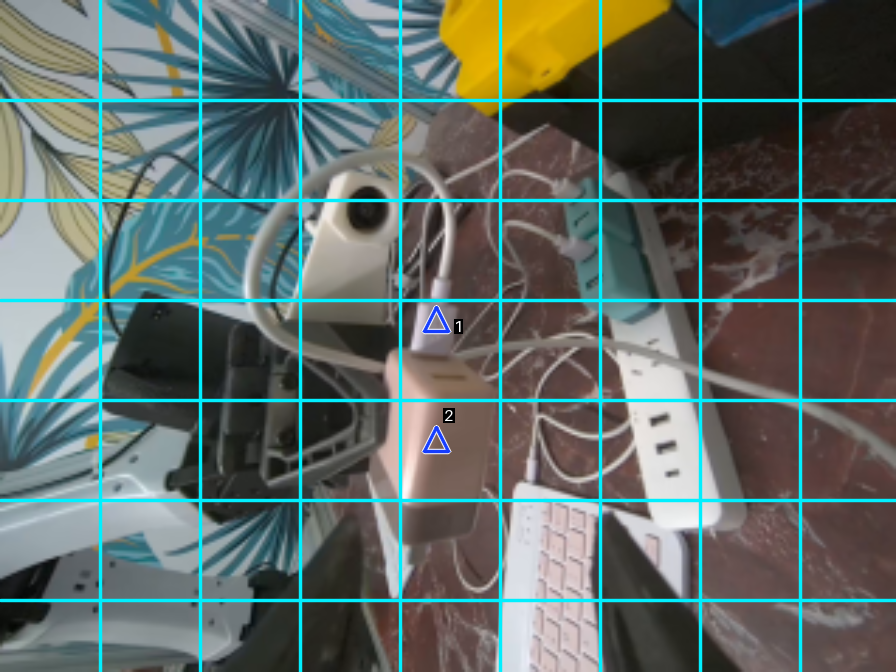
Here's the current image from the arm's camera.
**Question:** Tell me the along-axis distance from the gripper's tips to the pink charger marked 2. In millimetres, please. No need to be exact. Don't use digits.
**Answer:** Twenty-nine millimetres.

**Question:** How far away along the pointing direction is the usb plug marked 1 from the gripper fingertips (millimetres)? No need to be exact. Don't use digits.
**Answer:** Seventy-three millimetres.

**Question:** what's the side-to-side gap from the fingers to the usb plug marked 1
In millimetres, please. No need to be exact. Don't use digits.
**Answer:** Fifteen millimetres left.

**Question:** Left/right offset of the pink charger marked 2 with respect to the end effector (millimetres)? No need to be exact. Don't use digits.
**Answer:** Twelve millimetres left.

